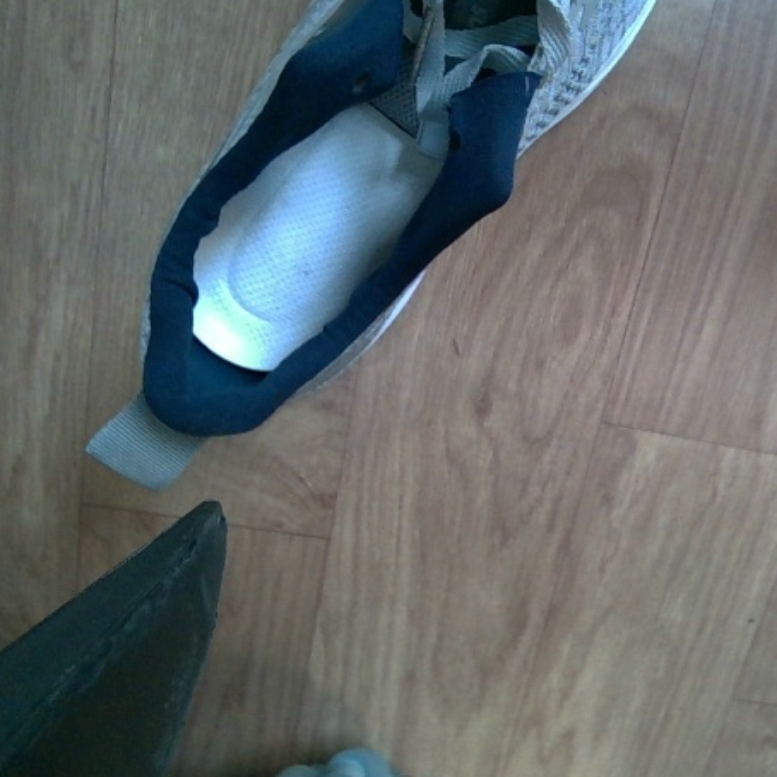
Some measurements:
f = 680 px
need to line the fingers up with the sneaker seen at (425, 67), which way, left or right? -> left
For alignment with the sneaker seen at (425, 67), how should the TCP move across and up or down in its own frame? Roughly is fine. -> 2 centimetres to the left and 5 centimetres up
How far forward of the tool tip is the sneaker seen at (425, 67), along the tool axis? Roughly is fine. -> about 11 centimetres
